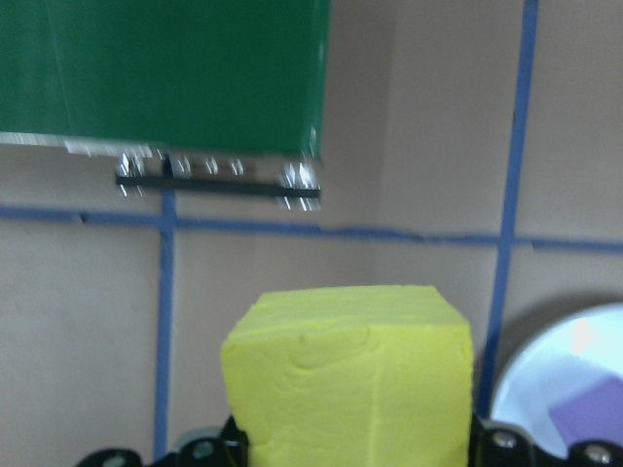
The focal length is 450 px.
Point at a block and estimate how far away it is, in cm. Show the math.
Location: (348, 374)
Edges: (223, 376), (472, 376)
Size in the image = 472 − 223 = 249 px
Real size ≈ 6.5 cm
Depth = focal length × real size ÷ size in the image = 450 × 6.5 ÷ 249 = 11.7 cm
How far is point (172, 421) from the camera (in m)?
0.33
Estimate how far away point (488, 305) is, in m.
0.33
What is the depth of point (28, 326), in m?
0.32
